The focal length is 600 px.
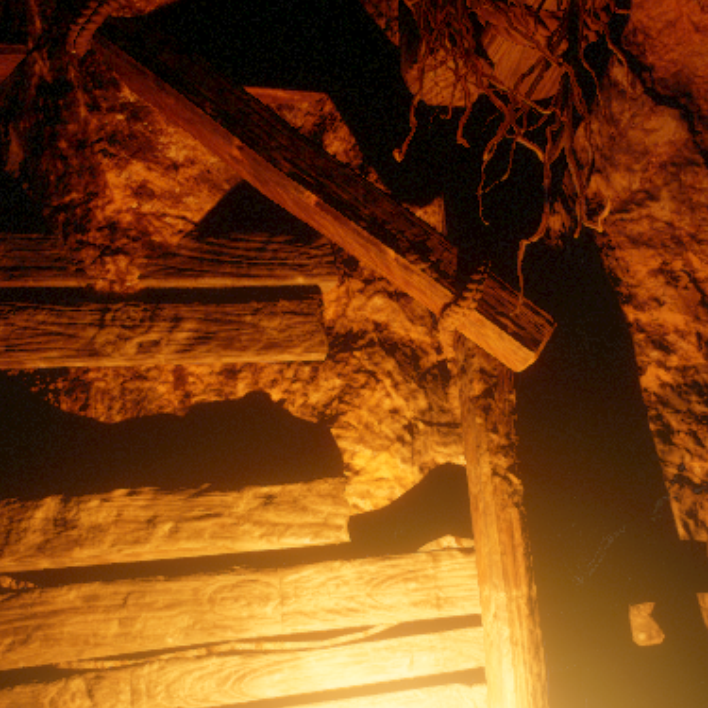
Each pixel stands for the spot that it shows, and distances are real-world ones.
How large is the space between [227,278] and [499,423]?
117 centimetres

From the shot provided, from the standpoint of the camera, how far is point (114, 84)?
2286 mm

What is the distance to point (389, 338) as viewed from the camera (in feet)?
7.79

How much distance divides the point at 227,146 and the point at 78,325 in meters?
0.83

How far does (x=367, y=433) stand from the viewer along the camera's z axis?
2.32m

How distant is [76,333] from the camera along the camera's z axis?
2.28 meters

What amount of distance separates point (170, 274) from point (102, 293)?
0.25m

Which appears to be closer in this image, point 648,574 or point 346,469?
point 346,469

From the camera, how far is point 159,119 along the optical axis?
7.72 ft

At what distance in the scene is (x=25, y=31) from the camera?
229cm

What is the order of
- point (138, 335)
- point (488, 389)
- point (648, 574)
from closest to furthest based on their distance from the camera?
point (488, 389)
point (138, 335)
point (648, 574)

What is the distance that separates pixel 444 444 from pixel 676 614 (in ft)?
4.33

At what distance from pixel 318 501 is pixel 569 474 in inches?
41.9

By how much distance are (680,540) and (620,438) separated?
54 centimetres

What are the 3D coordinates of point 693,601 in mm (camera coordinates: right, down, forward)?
(1536, 1120, 2500)

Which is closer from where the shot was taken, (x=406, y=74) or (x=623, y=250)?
(x=406, y=74)

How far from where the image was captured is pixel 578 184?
5.40ft

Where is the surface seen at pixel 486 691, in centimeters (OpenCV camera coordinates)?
(48, 124, 203)

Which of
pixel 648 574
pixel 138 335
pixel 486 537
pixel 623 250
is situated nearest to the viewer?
pixel 486 537

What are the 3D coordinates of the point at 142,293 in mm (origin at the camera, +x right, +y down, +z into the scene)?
(-784, -203, 2378)

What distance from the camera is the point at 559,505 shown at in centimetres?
241

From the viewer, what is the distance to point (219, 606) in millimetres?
2033
